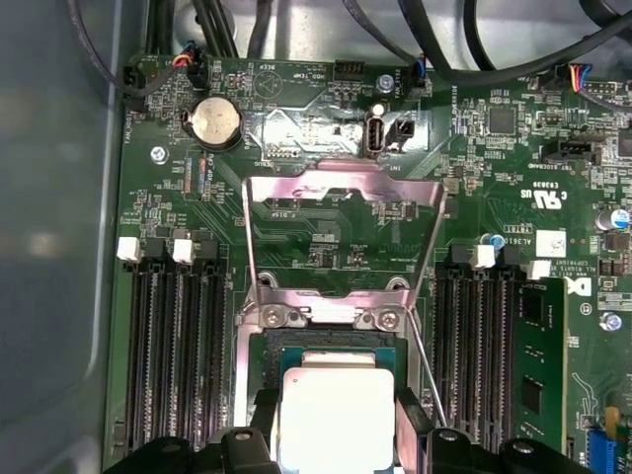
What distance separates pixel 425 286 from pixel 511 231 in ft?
0.147

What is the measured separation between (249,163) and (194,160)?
2.3 cm

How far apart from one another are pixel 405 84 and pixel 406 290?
88mm

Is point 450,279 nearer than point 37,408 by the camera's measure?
No

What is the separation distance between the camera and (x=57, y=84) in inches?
4.92

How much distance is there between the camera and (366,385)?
147mm

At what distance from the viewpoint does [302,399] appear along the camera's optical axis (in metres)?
0.146

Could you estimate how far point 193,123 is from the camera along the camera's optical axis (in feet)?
0.527

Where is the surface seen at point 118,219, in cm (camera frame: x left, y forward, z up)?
(8.2, 16.3, 0.9)

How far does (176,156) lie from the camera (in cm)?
16.5

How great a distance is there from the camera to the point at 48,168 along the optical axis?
0.122 meters

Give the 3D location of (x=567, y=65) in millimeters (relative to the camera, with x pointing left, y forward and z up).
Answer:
(-102, 156, 70)

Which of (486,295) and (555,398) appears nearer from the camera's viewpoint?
(555,398)

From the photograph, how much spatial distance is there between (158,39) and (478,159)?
0.157 metres

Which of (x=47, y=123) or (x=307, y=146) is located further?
(x=307, y=146)

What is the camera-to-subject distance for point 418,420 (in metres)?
0.125

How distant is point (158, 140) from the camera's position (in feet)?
0.541

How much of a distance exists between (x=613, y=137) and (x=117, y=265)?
0.723 ft

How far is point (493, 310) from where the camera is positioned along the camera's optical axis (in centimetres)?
16.1

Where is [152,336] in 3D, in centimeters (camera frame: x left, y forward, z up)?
(6.6, 15.9, -3.9)

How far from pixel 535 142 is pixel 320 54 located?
0.344ft
